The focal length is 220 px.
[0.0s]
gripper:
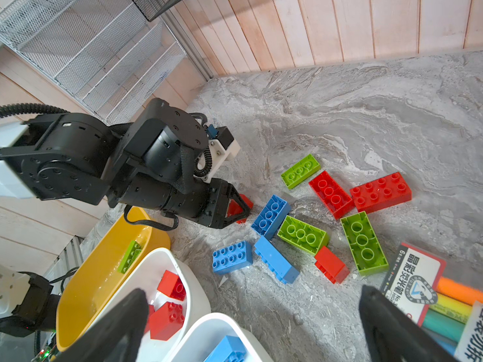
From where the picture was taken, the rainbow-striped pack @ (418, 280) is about 21.3 cm away.
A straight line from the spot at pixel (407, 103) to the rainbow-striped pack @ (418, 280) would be 25.9 cm long.
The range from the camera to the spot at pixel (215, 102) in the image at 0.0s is 72.1 cm.
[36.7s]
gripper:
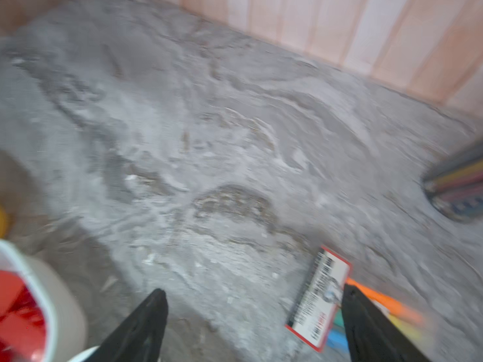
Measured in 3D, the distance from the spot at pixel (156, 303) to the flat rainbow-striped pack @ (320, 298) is 20.4 cm.
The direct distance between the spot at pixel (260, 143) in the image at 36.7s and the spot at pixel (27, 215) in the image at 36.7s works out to 33.6 cm.
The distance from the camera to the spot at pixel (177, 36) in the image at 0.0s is 76.8 cm.
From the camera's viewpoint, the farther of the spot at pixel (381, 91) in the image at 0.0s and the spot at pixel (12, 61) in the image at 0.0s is the spot at pixel (12, 61) in the image at 0.0s.
